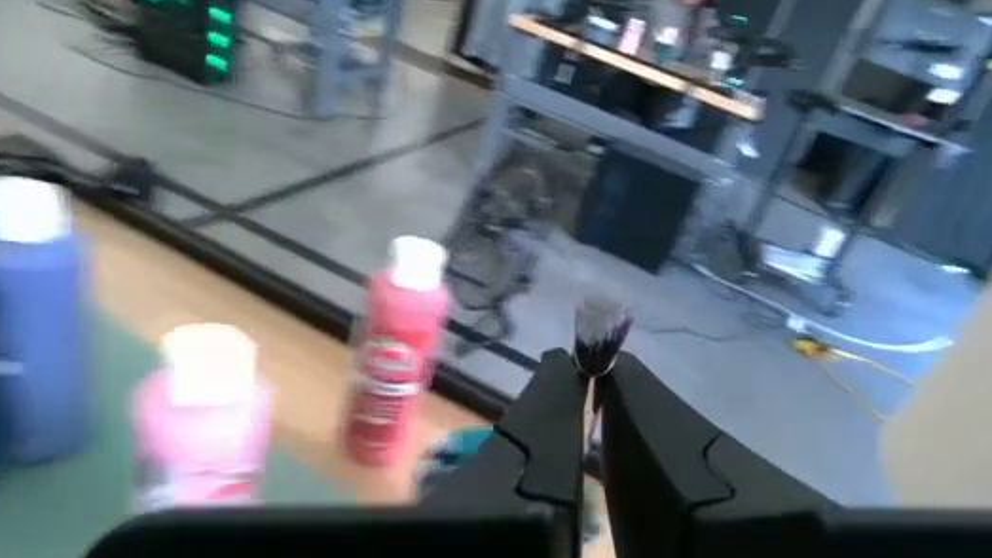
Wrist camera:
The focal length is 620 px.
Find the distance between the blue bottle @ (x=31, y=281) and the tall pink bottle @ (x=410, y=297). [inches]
7.3 inches
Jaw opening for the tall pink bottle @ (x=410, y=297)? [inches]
1.9 inches
